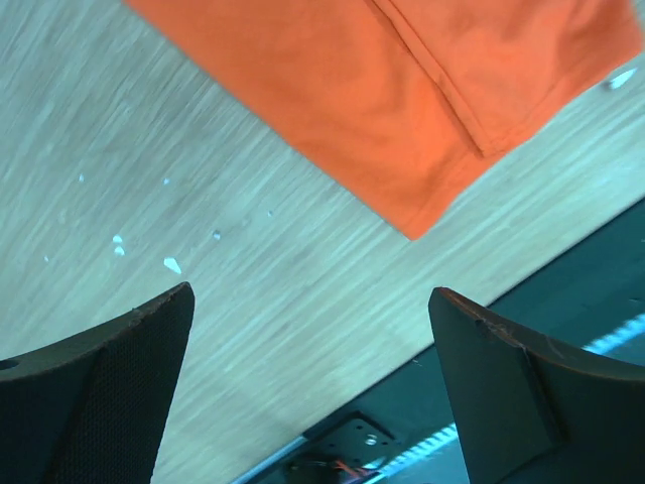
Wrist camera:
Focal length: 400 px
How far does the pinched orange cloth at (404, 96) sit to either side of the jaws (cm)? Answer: right: 5.8 centimeters
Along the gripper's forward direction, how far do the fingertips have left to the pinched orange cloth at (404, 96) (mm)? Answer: 156 millimeters
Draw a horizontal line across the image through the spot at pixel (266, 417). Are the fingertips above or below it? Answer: above
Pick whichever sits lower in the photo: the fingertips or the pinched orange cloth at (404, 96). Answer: the fingertips
